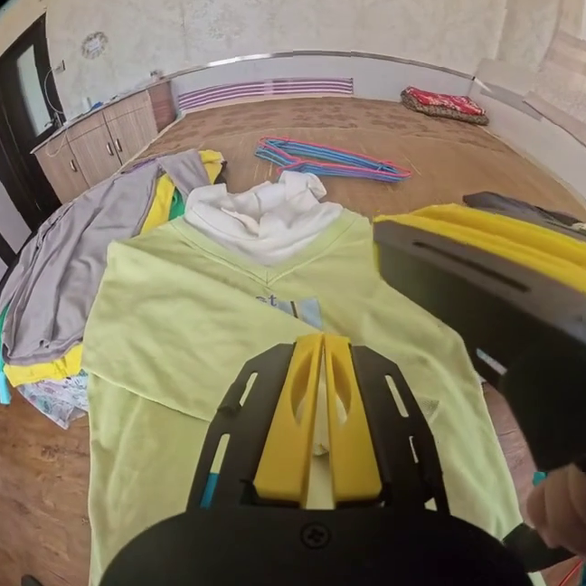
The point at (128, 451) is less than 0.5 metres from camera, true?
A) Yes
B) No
A)

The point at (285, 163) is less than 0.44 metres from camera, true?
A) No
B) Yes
A)

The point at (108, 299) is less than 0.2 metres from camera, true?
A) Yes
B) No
B)

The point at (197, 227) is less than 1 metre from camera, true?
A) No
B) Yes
B)

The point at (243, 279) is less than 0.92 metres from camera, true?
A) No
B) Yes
B)

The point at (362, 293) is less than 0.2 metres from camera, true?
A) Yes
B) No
B)

